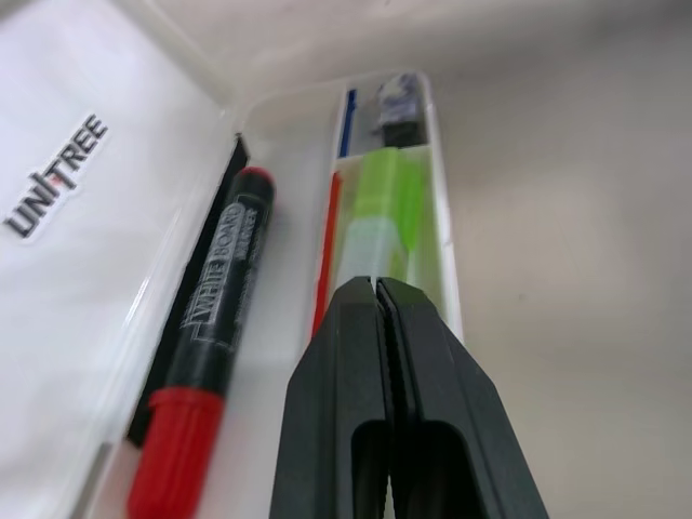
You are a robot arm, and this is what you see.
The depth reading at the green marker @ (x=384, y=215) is 0.128 m.
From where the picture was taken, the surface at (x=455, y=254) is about 0.144 m away.
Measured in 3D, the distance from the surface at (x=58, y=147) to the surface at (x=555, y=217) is 0.163 m.
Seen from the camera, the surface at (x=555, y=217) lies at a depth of 0.143 m.
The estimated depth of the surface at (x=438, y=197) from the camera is 0.146 m.
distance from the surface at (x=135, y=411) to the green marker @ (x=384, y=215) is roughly 0.090 m
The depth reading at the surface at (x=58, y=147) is 0.135 m.
